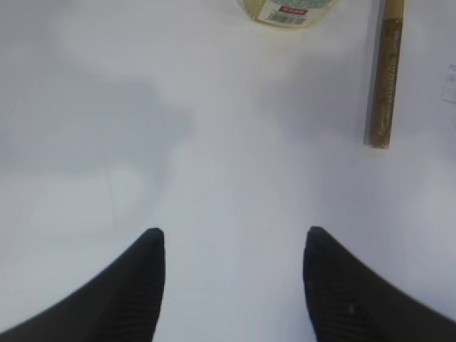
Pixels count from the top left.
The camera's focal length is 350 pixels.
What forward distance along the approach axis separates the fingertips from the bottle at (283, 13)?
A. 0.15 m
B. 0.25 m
A
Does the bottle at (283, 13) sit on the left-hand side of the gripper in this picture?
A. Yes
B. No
B
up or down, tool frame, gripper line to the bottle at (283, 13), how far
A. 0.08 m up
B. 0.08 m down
A
